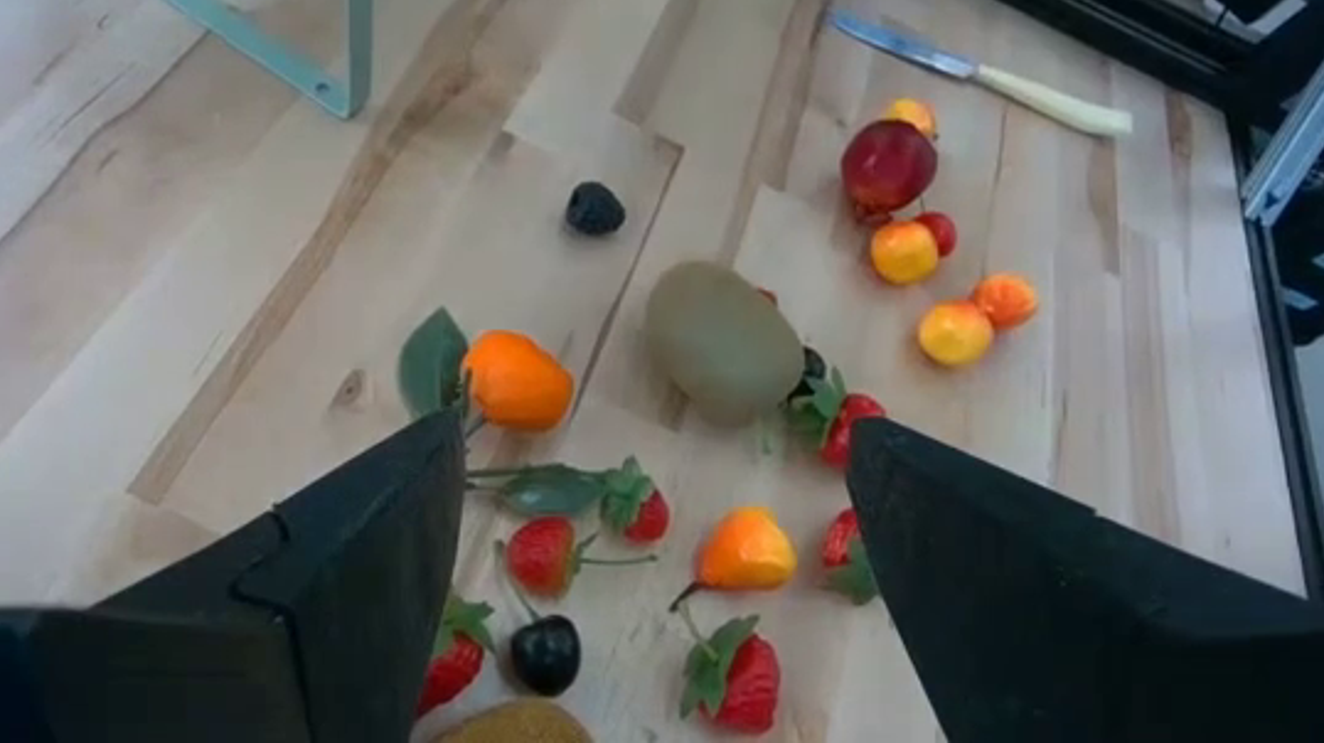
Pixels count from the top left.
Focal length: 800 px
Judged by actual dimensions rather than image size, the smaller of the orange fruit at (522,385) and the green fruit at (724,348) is the orange fruit.
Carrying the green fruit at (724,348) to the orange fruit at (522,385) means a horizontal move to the left in the frame.
